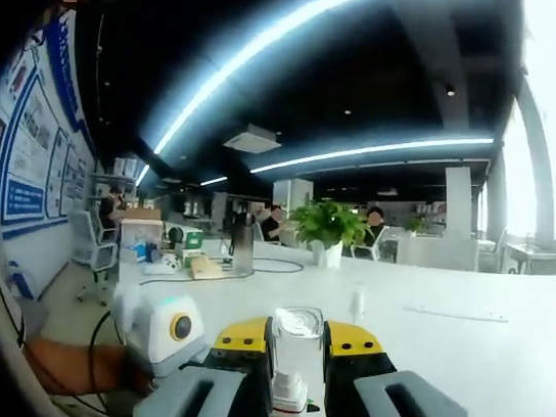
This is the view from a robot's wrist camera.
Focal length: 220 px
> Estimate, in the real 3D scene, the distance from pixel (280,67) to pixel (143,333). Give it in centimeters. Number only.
279.5
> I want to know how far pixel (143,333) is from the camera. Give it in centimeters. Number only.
13.2
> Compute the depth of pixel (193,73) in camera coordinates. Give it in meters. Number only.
2.346
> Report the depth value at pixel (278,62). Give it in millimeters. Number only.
2170
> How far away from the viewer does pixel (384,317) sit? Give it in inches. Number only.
16.2
